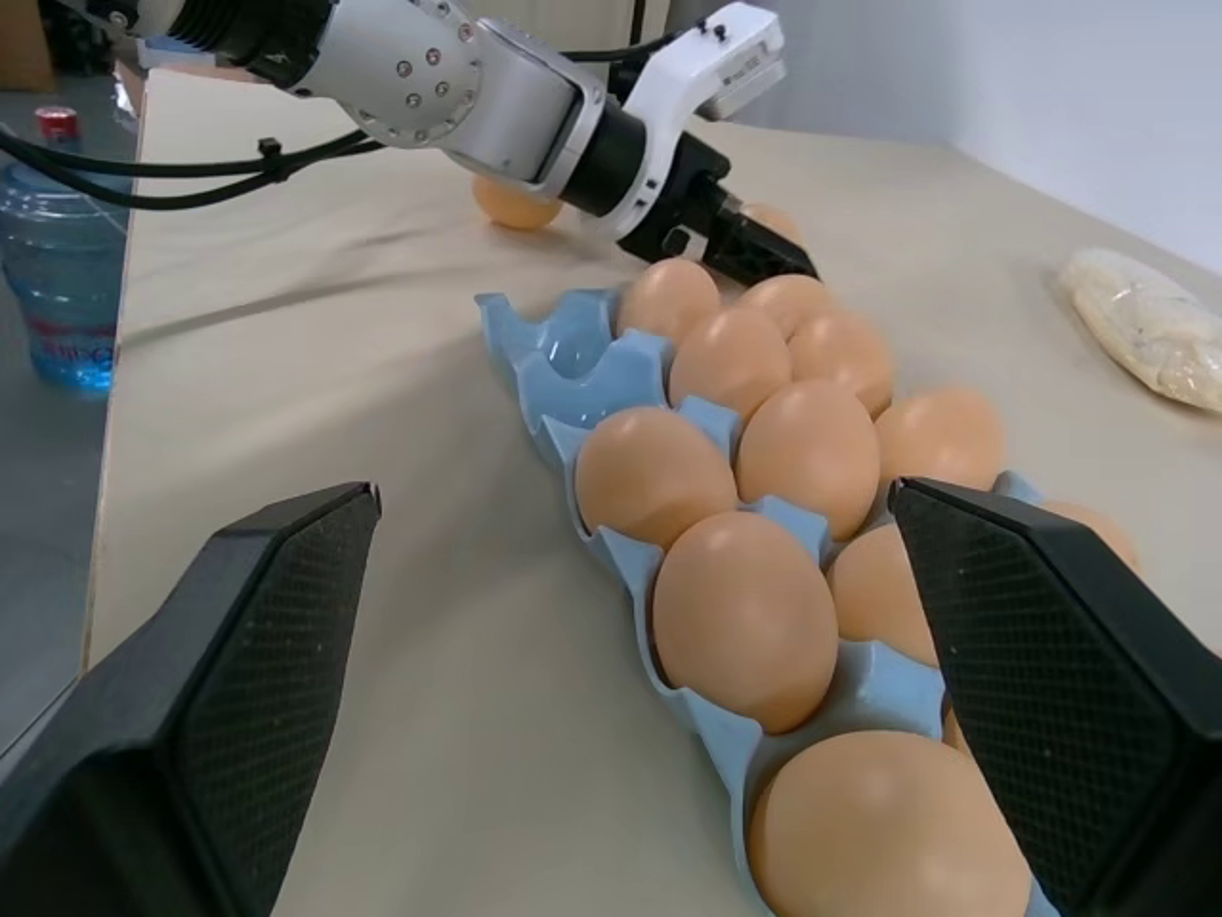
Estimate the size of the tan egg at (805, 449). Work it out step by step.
Actual size ~ 4.1 cm
Endpoints: (749, 425), (875, 479)
Apparent size = sqrt((875 - 749)**2 + (479 - 425)**2) = 137 px
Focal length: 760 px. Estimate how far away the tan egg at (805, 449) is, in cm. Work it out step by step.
Depth = focal length * actual size / apparent size = 760 * 4.1 / 137 = 22.7 cm
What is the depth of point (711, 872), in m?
0.154
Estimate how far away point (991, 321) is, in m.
0.442
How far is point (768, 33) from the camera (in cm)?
32.7
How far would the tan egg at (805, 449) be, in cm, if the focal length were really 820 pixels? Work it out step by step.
Depth = focal length * actual size / apparent size = 820 * 4.1 / 137 = 24.5 cm
